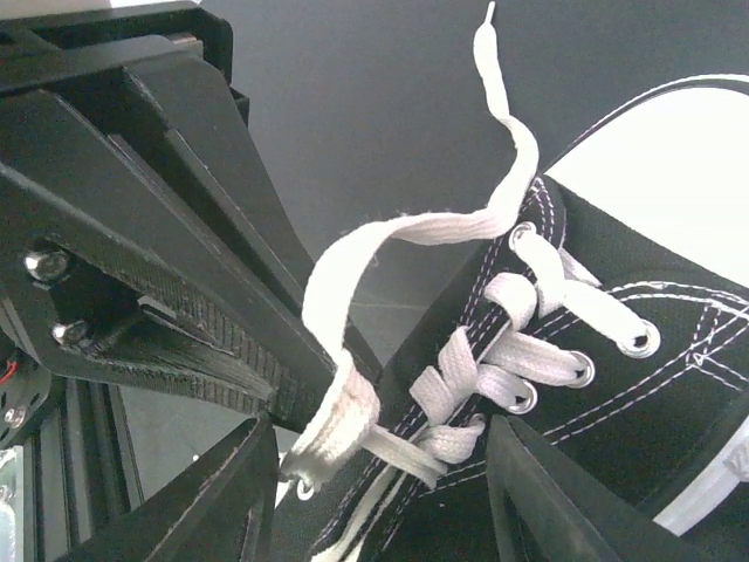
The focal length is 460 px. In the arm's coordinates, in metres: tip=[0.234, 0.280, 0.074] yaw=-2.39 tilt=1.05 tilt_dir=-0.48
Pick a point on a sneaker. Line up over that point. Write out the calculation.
Sneaker: at (614, 351)
Going straight down, the gripper lands at: (389, 444)
Offset right in the picture ~ 0.045 m
Offset up in the picture ~ 0.022 m
Picture right, in the arm's axes = (cos(yaw), sin(yaw)) = (cos(-2.39), sin(-2.39)) = (-0.731, -0.683)
Picture up, in the arm's axes = (-sin(yaw), cos(yaw)) = (0.683, -0.731)
Move = offset right * picture right + offset up * picture up = 0.045 * (-0.731, -0.683) + 0.022 * (0.683, -0.731) = (-0.018, -0.047) m
Goal = tip + move = (0.234, 0.280) + (-0.018, -0.047) = (0.216, 0.233) m
Distance to move = sqrt((-0.018)**2 + (-0.047)**2) = 0.050 m
Lined up before moving (within 0.02 m)? 0.050 >= 0.02, so no
